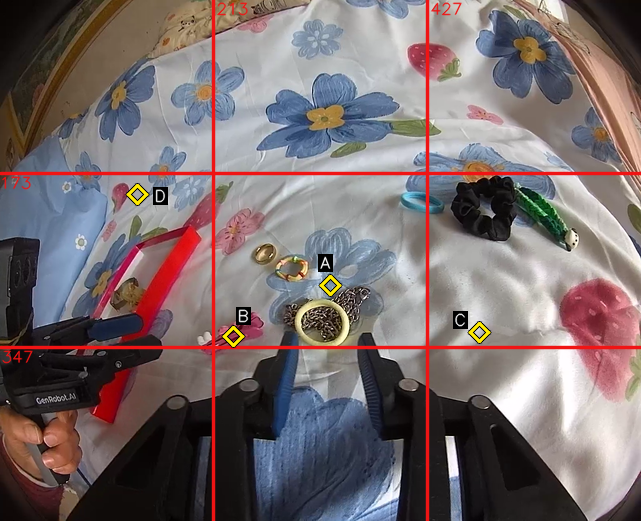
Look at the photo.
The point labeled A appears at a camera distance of 7.8 in.
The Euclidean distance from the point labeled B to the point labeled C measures 7.1 in.
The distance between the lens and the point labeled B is 7.2 in.
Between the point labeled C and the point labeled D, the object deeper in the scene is the point labeled D.
